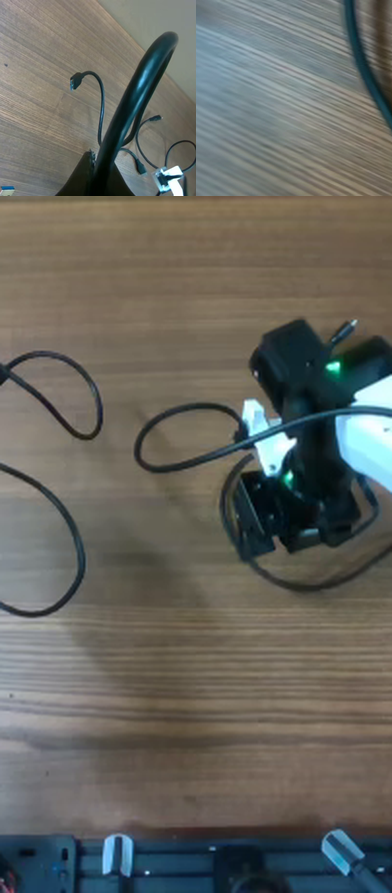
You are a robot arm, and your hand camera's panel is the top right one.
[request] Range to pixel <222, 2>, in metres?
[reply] 0.159 metres
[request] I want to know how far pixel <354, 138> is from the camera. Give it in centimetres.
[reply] 15.8 centimetres
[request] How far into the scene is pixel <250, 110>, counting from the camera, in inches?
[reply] 7.1 inches
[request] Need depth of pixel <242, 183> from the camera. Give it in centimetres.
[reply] 21.1 centimetres
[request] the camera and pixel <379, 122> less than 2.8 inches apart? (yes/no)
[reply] No
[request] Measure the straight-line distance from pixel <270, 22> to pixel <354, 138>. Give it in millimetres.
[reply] 62 millimetres
